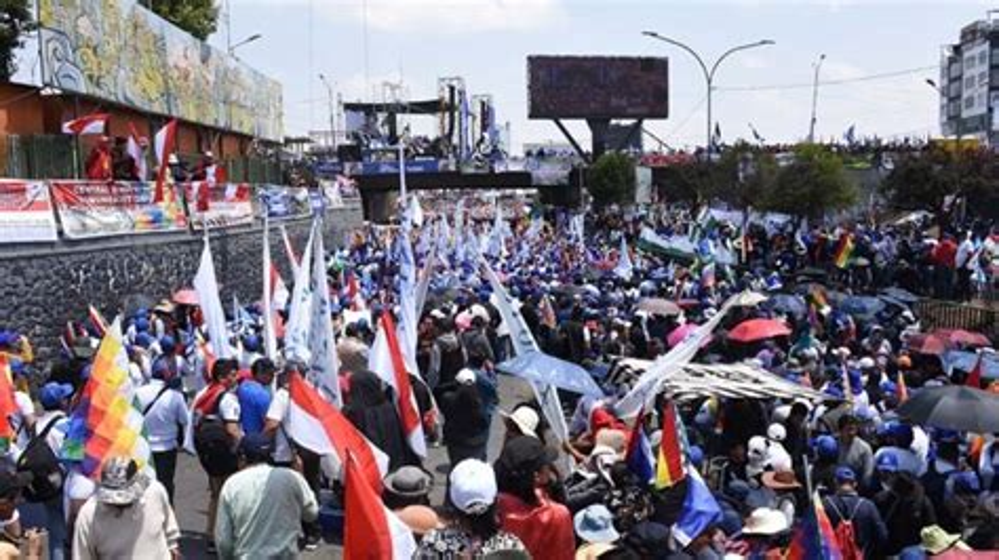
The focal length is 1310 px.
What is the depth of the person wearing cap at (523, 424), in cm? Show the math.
Edge pixels: (503, 421), (542, 421)
Actual size ≈ 23.1 cm
Size in the image = 542 - 503 = 39 px
Distance from the camera = focal length * actual size / size in the image = 1310 * 23.1 / 39 = 775.9 cm
